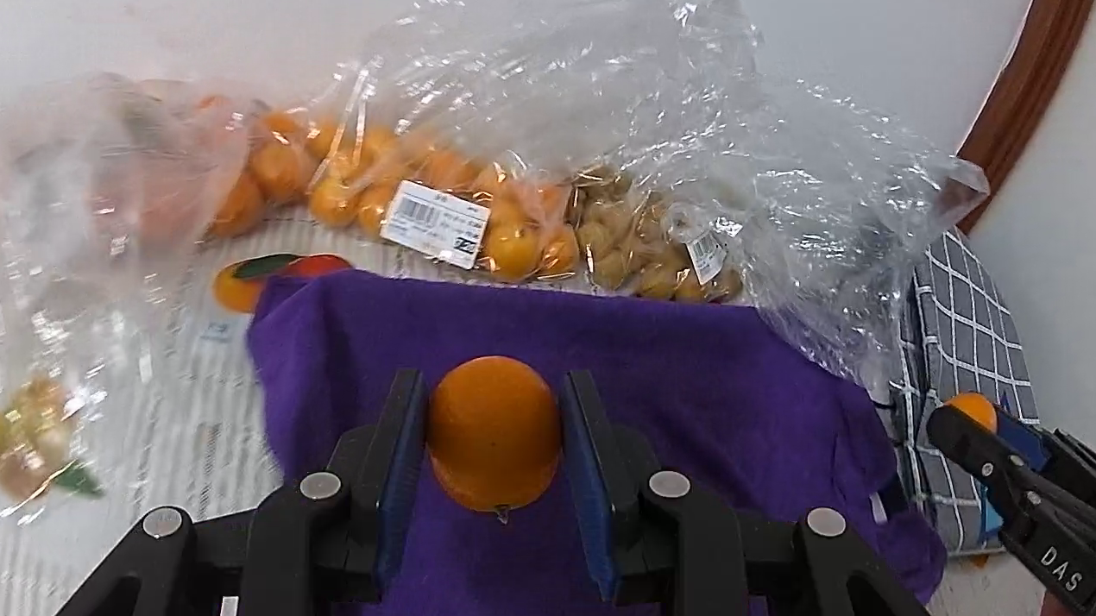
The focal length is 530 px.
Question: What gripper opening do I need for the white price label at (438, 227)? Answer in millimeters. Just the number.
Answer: 40

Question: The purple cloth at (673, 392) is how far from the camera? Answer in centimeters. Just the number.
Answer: 28.2

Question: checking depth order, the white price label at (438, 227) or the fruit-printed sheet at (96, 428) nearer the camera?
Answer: fruit-printed sheet

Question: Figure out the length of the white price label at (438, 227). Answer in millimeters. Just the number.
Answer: 59

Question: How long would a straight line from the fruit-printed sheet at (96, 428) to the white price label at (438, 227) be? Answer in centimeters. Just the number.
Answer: 21.9

